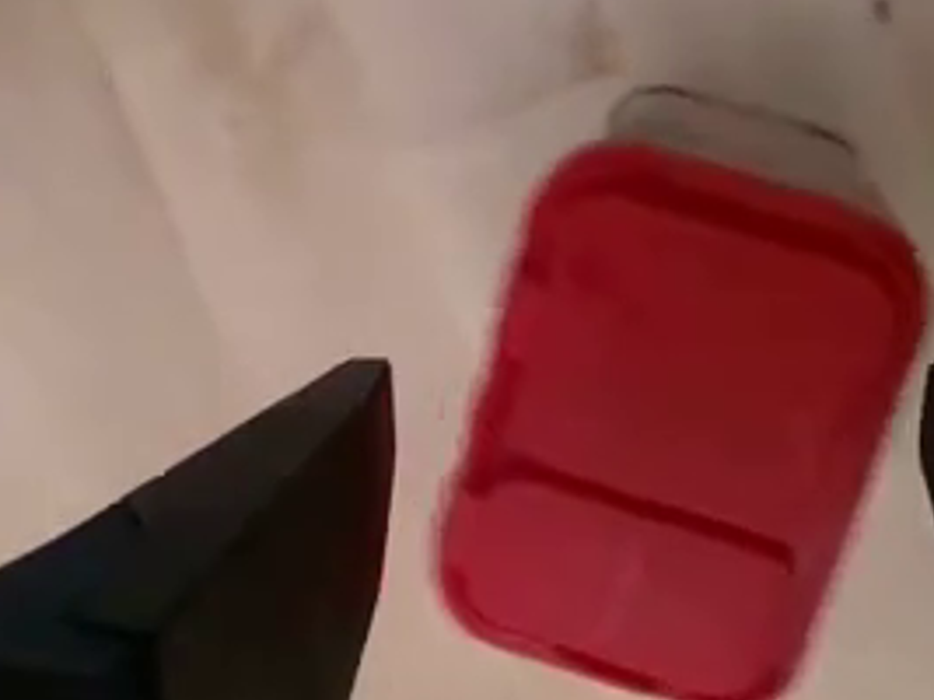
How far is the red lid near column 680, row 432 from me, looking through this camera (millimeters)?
130
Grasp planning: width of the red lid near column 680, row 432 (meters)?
0.044
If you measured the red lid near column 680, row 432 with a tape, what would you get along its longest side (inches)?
2.5
